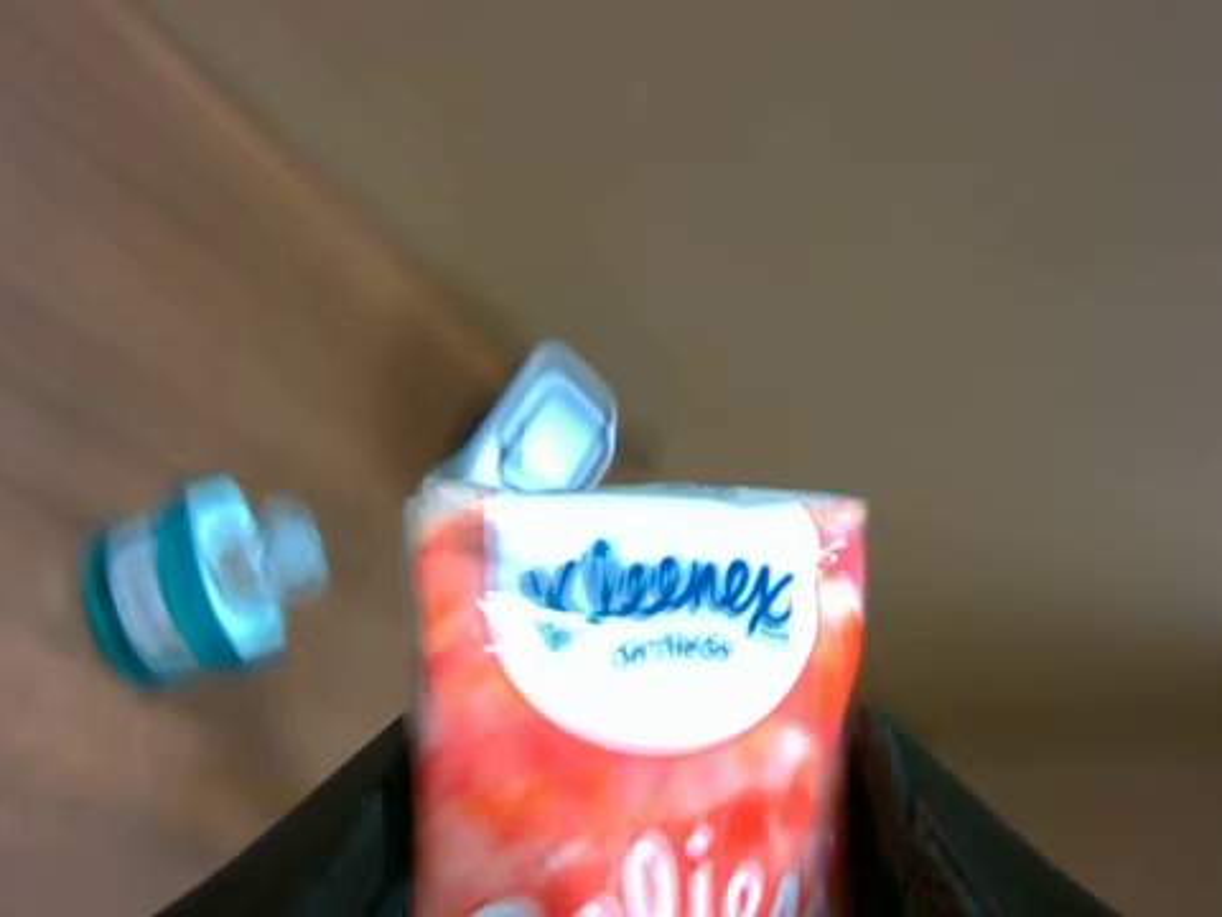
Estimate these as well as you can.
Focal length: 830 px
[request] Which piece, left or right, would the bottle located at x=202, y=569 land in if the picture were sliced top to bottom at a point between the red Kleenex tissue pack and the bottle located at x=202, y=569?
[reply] left
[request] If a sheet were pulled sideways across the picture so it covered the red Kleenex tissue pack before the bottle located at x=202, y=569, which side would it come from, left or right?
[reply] right
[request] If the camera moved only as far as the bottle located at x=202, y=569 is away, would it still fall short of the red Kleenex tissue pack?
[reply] no
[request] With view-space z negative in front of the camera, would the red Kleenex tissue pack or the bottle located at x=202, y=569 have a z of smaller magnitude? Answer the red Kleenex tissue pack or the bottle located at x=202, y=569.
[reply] the red Kleenex tissue pack
